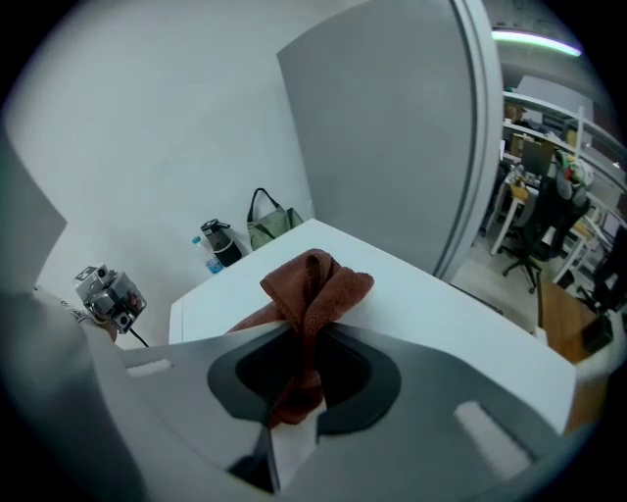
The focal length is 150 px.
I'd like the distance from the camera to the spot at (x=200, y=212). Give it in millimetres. 476 millimetres
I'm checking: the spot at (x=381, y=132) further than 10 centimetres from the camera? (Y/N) Y
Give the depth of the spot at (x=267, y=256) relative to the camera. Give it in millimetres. 234 millimetres
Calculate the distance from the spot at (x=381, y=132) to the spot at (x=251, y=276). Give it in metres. 0.420 metres
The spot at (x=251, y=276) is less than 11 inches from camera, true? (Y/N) Y
